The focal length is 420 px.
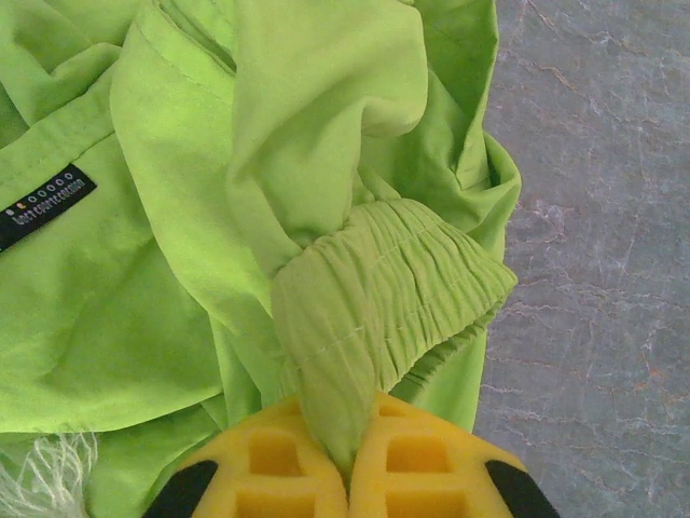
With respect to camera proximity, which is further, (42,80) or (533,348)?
(533,348)

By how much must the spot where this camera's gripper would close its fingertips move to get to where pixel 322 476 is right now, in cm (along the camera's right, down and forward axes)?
(-0.4, -0.4, -3.4)

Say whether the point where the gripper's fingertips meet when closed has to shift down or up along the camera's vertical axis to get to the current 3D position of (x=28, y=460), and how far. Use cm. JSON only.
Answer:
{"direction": "down", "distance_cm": 3.6}

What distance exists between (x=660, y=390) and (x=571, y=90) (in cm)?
21.8

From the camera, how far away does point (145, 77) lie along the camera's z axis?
0.371 feet

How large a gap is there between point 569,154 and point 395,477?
0.872ft

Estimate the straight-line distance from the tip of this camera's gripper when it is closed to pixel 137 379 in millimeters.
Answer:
95

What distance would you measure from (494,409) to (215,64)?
23.1 cm

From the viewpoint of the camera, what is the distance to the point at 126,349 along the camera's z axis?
0.490 feet

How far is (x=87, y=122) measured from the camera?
0.463ft

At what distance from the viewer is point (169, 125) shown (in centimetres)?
11.3

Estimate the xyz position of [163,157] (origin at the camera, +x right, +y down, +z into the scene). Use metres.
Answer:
(-0.051, -0.027, 0.114)

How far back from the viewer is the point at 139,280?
0.15 meters

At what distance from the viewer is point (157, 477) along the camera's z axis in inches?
6.35

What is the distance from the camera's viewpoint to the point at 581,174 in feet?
0.89

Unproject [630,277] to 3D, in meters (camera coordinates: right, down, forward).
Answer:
(0.192, 0.015, 0.286)

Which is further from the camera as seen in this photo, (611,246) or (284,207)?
(611,246)

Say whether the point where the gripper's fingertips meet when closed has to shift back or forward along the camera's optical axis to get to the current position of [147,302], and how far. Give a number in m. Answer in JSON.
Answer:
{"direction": "forward", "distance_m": 0.058}

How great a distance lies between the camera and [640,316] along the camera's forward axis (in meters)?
0.29

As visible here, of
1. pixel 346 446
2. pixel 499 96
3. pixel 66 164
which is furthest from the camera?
pixel 499 96

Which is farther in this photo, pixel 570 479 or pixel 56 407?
pixel 570 479

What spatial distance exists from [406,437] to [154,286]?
0.379 feet

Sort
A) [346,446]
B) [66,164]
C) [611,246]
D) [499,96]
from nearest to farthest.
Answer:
[346,446]
[66,164]
[499,96]
[611,246]

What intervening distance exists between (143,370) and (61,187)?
0.223 feet

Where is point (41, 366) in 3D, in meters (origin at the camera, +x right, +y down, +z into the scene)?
(-0.099, 0.036, 0.135)

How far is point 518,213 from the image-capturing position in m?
0.25

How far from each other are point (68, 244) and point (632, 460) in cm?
35.3
